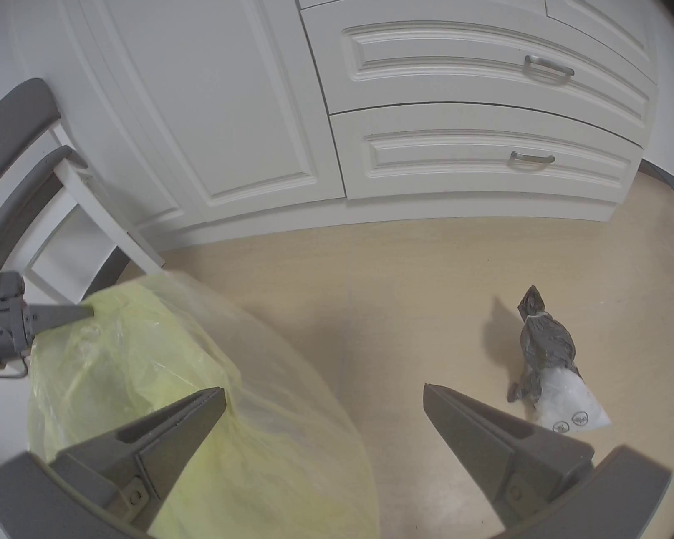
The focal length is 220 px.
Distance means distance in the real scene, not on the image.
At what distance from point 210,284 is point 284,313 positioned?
25.3cm

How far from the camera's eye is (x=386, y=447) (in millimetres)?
238

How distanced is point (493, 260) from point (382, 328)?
279mm

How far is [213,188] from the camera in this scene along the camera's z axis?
462 millimetres

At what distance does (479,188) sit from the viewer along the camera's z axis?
1.335 ft

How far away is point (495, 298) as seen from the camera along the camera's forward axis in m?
0.345

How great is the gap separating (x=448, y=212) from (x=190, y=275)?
2.349ft

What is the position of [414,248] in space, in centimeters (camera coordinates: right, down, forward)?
(16.7, -4.7, 45.7)

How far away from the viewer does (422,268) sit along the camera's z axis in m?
0.418

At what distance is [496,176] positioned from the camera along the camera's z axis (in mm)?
377

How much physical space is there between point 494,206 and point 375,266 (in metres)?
0.326

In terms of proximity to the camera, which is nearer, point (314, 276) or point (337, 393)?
point (337, 393)

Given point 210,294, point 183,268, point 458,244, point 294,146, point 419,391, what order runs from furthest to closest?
1. point 183,268
2. point 210,294
3. point 458,244
4. point 294,146
5. point 419,391

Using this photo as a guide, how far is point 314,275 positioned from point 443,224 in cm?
32.4

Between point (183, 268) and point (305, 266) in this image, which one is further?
point (183, 268)

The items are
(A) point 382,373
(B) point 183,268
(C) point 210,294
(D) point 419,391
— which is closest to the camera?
(D) point 419,391

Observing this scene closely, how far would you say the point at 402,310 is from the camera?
370 millimetres

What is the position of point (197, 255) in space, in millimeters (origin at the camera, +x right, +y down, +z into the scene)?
(-442, -48, 606)

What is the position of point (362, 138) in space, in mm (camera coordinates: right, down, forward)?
(49, -239, 364)

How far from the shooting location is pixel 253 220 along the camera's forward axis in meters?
0.550

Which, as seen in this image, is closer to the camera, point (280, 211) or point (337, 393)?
point (337, 393)

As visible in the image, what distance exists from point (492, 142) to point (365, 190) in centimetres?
27.3

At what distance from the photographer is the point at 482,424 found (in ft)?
0.174
